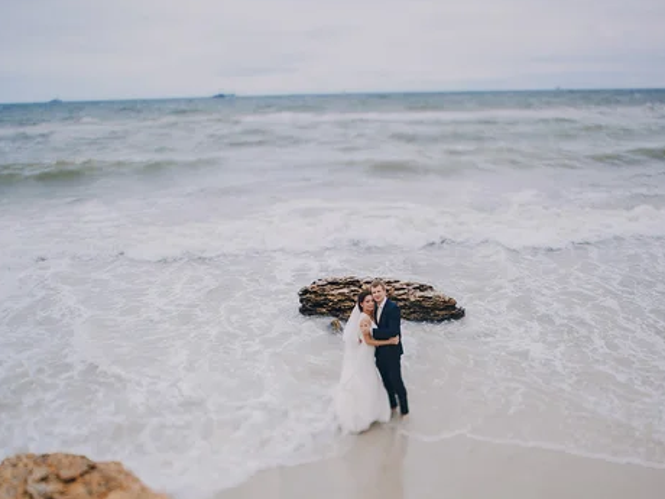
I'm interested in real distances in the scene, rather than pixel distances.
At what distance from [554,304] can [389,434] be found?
456 centimetres

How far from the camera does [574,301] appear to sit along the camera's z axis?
8.39 metres

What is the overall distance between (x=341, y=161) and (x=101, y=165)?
11.1 meters

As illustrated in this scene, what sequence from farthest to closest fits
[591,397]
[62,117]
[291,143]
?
[62,117] → [291,143] → [591,397]

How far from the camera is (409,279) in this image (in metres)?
9.58

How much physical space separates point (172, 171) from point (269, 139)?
37.8 feet

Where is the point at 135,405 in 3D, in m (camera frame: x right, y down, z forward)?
(-2.40, 1.91, 6.02)

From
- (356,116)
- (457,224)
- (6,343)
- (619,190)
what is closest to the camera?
(6,343)

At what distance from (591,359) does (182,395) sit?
5.55 meters

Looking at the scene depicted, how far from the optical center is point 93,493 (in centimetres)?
384

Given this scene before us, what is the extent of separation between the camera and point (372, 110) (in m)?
59.7

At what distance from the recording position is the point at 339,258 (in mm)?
10903

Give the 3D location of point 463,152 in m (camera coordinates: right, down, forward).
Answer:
(6.79, -5.01, 25.02)

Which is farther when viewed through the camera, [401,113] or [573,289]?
[401,113]

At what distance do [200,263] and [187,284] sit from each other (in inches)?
45.4

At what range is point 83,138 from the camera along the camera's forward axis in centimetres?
3608

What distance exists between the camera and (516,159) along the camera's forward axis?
22.7m

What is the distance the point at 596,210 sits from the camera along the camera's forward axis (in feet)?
46.7

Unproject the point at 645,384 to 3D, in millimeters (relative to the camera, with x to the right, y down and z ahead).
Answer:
(4005, 1719, 5991)

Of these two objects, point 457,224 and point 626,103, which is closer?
point 457,224

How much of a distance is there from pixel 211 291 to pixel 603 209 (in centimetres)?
1187

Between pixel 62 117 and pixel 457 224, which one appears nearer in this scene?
pixel 457 224

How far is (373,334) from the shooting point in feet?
16.9
